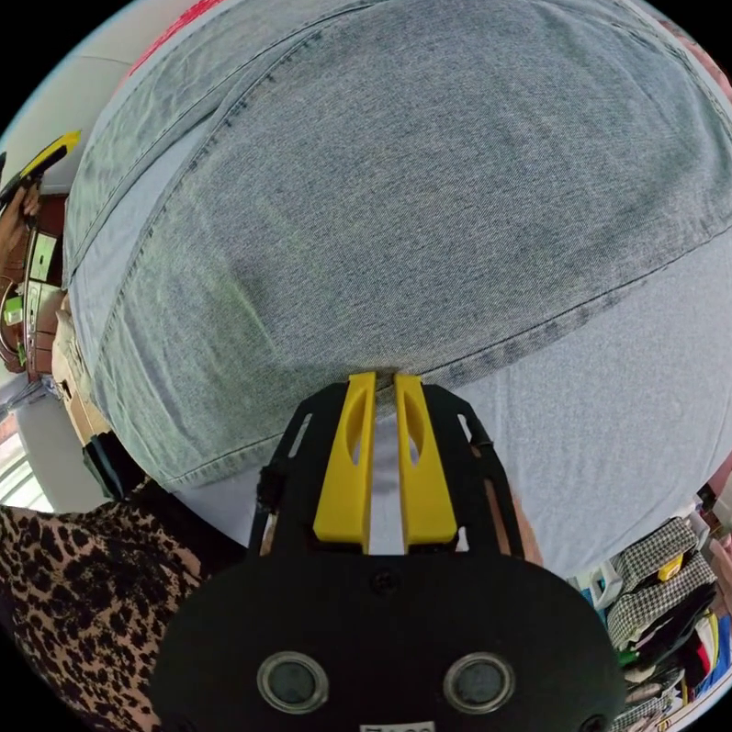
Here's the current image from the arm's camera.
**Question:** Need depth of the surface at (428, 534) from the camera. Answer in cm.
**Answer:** Roughly 5.6 centimetres from the viewpoint.

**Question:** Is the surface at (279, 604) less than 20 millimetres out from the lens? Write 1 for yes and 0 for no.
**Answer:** 0

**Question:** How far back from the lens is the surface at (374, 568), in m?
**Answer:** 0.044 metres.

